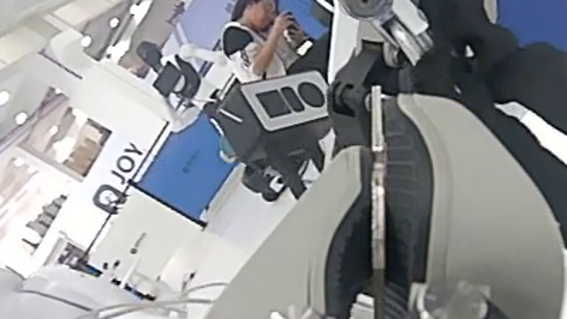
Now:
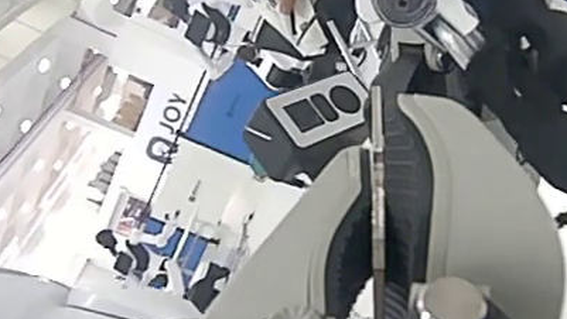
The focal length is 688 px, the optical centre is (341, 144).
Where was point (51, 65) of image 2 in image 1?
[10, 99]
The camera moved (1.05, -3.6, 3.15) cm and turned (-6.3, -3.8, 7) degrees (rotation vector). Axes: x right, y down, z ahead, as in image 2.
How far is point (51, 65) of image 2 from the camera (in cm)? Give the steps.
Same point in image 1: (10, 99)
Lens distortion: too large to triangulate
Depth ≈ 557.0 cm
